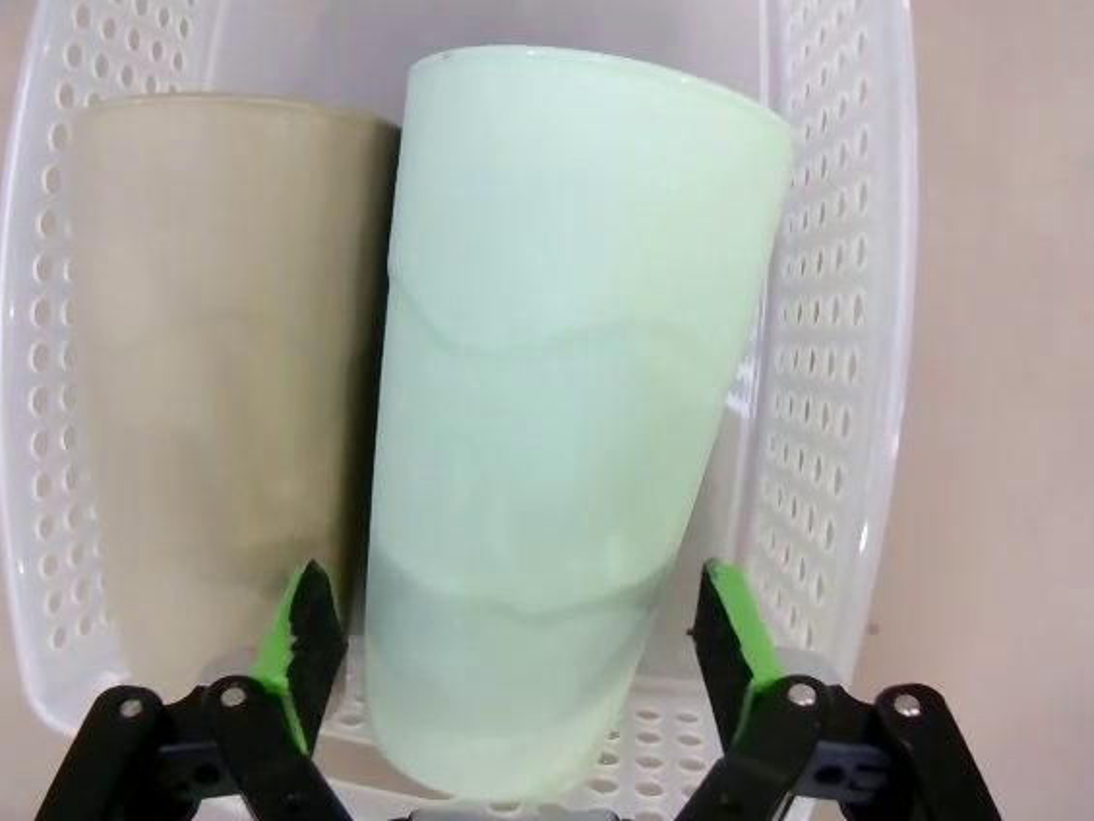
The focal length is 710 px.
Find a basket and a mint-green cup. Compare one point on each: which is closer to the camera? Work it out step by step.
Basket: pixel (829, 279), depth ~ 15.2 cm
Mint-green cup: pixel (570, 376), depth ~ 12.2 cm
Comparison: 12.2 < 15.2
Closer: mint-green cup
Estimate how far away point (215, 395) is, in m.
0.134
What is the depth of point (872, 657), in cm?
19.5
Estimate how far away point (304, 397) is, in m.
0.145
